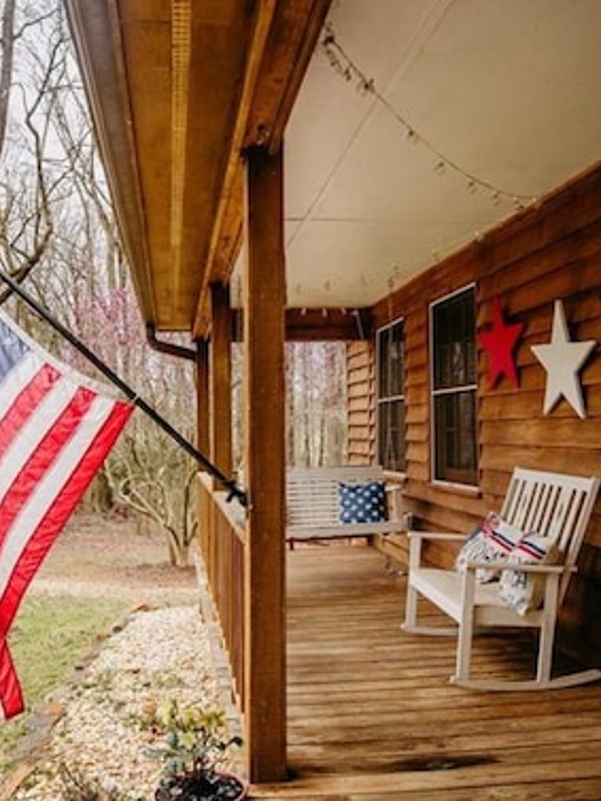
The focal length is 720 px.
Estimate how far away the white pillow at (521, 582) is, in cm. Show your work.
Opposite edges: (538, 534), (515, 611)
Physical size ≈ 38.6 cm
Size in pixels = √((538 - 515)² + (611 - 534)²) = 80 px
Distance = focal length · physical size / size in pixels = 720 · 38.6 / 80 = 347.4 cm
